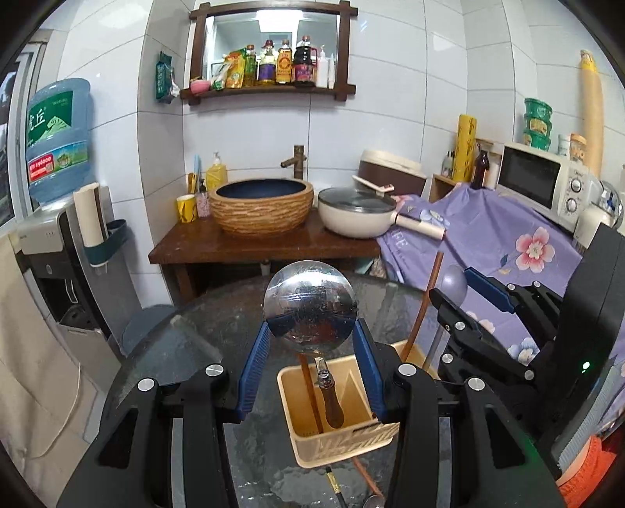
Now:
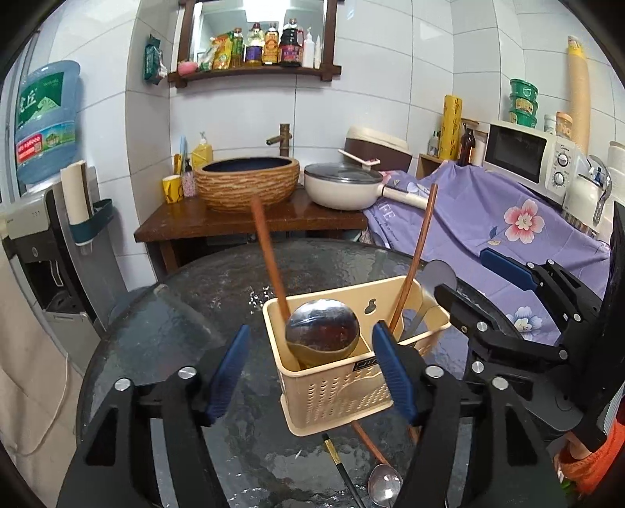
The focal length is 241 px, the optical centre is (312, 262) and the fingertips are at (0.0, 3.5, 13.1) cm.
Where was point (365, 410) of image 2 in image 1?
[364, 447]
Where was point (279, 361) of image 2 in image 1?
[288, 415]
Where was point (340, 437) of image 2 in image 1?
[341, 470]
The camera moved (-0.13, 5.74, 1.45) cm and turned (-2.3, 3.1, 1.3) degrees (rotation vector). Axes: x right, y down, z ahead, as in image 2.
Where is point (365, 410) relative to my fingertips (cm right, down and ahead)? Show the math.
In image 1: (364, 447)
Lens distortion: too large to triangulate
Estimated depth ≈ 23.6 cm
Right of the camera ≈ 6.2 cm
Down from the camera ≈ 17.1 cm
From the fingertips = (right, down, depth) − fingertips = (6.2, 17.1, 23.6) − (0.0, 3.5, 13.1) = (6.2, 13.6, 10.5) cm
Between the fingers? no
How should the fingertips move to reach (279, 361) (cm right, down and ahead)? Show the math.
In image 1: (288, 415)
Lens distortion: too large to triangulate
Estimated depth ≈ 13.7 cm
Right of the camera ≈ -2.0 cm
Down from the camera ≈ 6.0 cm
From the fingertips = (right, down, depth) − fingertips = (-2.0, 6.0, 13.7) − (0.0, 3.5, 13.1) = (-2.0, 2.5, 0.6) cm
Between the fingers? no
